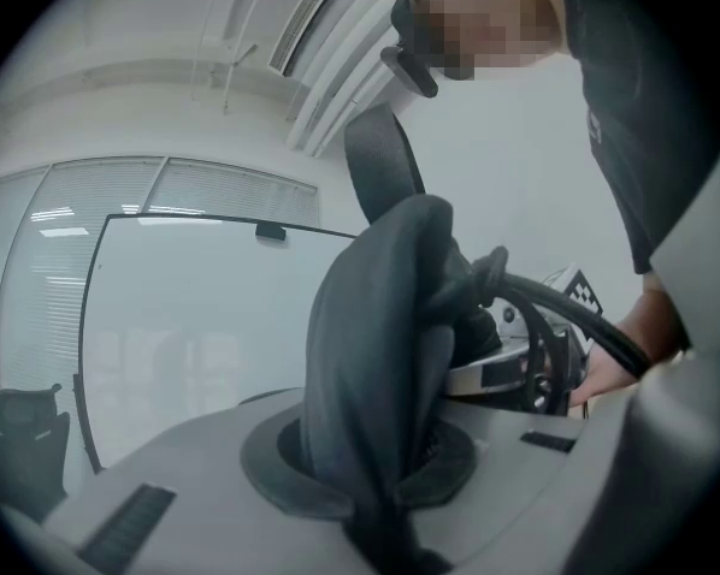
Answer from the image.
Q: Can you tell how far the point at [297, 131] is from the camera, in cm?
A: 115.0 cm
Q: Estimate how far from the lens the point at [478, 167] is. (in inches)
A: 27.9 in
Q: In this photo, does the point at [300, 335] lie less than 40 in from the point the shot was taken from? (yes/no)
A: yes
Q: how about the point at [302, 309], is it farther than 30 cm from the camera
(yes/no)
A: yes
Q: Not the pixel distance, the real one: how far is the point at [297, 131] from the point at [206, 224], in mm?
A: 1182 mm
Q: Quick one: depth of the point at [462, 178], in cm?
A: 77.2 cm
